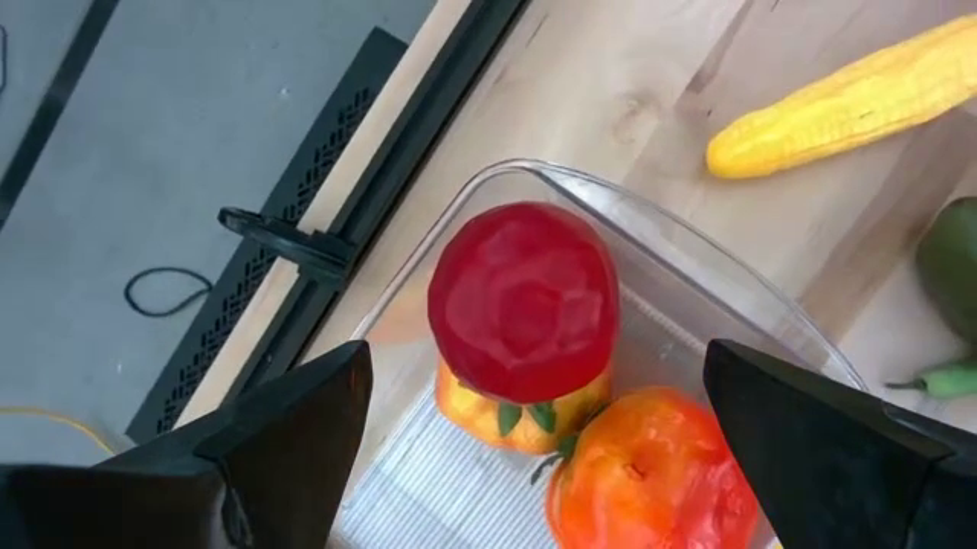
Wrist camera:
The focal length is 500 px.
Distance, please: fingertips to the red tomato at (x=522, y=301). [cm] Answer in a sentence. That's about 4.1 cm.
